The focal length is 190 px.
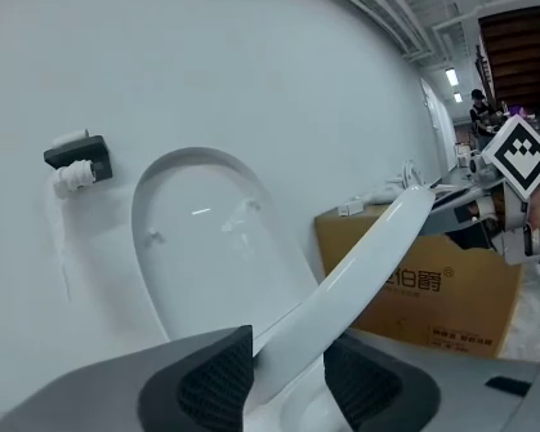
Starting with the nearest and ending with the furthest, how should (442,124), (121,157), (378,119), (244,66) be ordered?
(121,157) < (244,66) < (378,119) < (442,124)

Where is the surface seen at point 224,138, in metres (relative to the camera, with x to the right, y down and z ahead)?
(-0.166, -0.283, 0.695)

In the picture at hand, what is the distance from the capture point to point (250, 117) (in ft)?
2.477

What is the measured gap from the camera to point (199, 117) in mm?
644

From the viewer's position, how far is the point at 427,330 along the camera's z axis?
515mm

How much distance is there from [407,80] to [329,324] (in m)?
3.432

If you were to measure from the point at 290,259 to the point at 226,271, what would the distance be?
173 mm

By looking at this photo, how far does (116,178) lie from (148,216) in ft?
0.867

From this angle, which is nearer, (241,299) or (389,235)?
(389,235)

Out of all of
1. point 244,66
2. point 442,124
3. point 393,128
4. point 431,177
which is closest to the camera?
point 244,66

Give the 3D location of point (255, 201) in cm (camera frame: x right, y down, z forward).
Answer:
(-3.8, -3.8, 52.3)

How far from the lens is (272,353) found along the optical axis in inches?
3.18

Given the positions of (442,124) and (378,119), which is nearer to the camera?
(378,119)

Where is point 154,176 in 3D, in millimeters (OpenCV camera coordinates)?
(-250, -89, 394)

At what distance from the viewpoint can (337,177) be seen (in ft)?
3.373

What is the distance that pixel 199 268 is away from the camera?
1.327 feet

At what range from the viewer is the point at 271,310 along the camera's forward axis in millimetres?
458

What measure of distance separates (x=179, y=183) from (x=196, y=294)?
9.73 inches

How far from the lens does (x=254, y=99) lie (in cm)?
76.8

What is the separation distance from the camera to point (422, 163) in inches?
80.20

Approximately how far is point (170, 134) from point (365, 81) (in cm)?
153.7

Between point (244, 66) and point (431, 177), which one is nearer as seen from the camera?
point (244, 66)

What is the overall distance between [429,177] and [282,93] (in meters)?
2.581
